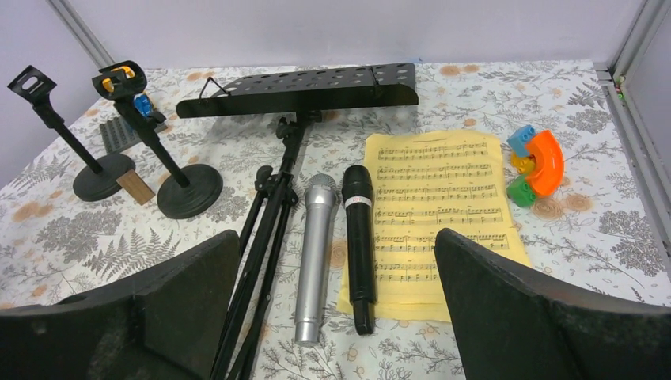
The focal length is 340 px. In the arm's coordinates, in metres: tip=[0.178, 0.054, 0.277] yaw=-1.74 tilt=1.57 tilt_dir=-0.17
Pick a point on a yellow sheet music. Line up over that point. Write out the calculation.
Yellow sheet music: at (437, 169)
Spot straight below the gripper: (386, 376)
Offset right in the image ≈ 0.102 m
Offset up in the image ≈ 0.281 m
Image right, in the arm's axes = (cos(yaw), sin(yaw)) = (cos(-1.74), sin(-1.74)) = (-0.168, -0.986)
Image up, in the arm's axes = (-sin(yaw), cos(yaw)) = (0.986, -0.168)
Move = offset right · image right + offset up · image up = 0.102 · (-0.168, -0.986) + 0.281 · (0.986, -0.168) = (0.260, -0.148) m
Target = tip + move = (0.178, 0.054) + (0.260, -0.148) = (0.438, -0.094) m
Length of the move = √(0.260² + (-0.148)²) = 0.299 m
Lined up already (within 0.02 m)? 0.299 ≥ 0.02, so no
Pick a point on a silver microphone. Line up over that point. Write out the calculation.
Silver microphone: at (320, 194)
Spot straight below the gripper: (386, 376)
Offset right in the image ≈ -0.068 m
Offset up in the image ≈ 0.223 m
Image right, in the arm's axes = (cos(yaw), sin(yaw)) = (cos(-1.74), sin(-1.74)) = (-0.168, -0.986)
Image up, in the arm's axes = (-sin(yaw), cos(yaw)) = (0.986, -0.168)
Move = offset right · image right + offset up · image up = -0.068 · (-0.168, -0.986) + 0.223 · (0.986, -0.168) = (0.231, 0.030) m
Target = tip + move = (0.178, 0.054) + (0.231, 0.030) = (0.409, 0.084) m
Length of the move = √(0.231² + 0.030²) = 0.233 m
Lined up already (within 0.02 m)? 0.233 ≥ 0.02, so no
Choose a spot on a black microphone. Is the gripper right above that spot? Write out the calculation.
Black microphone: at (357, 184)
Spot straight below the gripper: (386, 376)
Offset right in the image ≈ -0.017 m
Offset up in the image ≈ 0.236 m
Image right, in the arm's axes = (cos(yaw), sin(yaw)) = (cos(-1.74), sin(-1.74)) = (-0.168, -0.986)
Image up, in the arm's axes = (-sin(yaw), cos(yaw)) = (0.986, -0.168)
Move = offset right · image right + offset up · image up = -0.017 · (-0.168, -0.986) + 0.236 · (0.986, -0.168) = (0.236, -0.023) m
Target = tip + move = (0.178, 0.054) + (0.236, -0.023) = (0.414, 0.031) m
Length of the move = √(0.236² + (-0.023)²) = 0.237 m
Lined up (within 0.02 m)? 0.237 ≥ 0.02, so no
